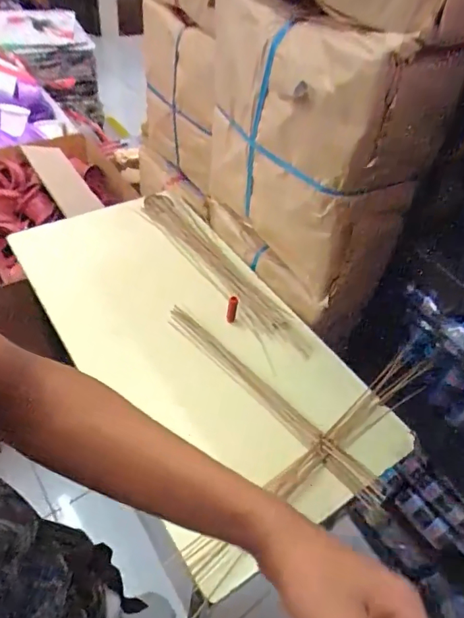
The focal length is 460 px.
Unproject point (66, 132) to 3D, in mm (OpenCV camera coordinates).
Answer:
(-601, -642, 1659)

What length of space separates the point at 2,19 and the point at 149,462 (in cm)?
278.2

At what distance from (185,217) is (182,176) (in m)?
0.196

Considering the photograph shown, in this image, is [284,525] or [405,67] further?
[405,67]

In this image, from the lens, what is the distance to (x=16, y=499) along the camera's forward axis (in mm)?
395

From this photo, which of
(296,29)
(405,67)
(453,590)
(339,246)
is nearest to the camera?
(405,67)

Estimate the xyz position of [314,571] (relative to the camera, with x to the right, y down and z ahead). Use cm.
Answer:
(5.2, 16.5, 28.5)

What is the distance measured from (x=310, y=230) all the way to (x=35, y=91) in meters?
1.514

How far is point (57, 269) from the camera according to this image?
92.8cm

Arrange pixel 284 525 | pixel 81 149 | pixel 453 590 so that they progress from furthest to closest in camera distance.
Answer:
1. pixel 81 149
2. pixel 453 590
3. pixel 284 525

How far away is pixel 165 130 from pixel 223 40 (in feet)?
1.338

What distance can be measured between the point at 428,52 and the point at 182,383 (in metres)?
0.577

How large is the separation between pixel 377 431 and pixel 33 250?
2.442 feet

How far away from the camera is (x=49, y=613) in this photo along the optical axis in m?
0.306

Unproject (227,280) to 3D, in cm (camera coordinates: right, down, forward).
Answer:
(-1.0, -5.8, 93.8)

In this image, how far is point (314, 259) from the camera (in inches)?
30.99

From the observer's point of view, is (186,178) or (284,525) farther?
(186,178)

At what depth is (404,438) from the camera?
0.722 m

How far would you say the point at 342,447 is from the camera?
2.280 ft

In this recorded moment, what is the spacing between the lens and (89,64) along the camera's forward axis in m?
2.242

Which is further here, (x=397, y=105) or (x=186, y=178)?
(x=186, y=178)

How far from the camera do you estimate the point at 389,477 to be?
1.062 meters

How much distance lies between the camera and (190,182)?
1.190m
